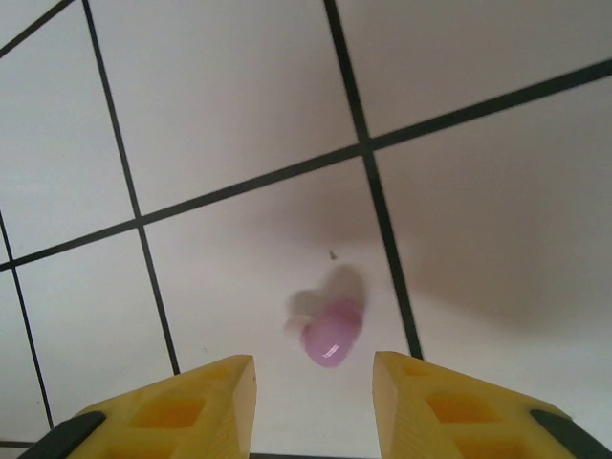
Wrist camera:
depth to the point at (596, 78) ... 3.5 in
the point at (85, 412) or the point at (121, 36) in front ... the point at (85, 412)
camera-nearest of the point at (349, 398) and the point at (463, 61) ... the point at (463, 61)
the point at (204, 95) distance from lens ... 5.4 in
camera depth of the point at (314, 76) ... 4.6 in
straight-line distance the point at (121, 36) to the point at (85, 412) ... 5.6 in
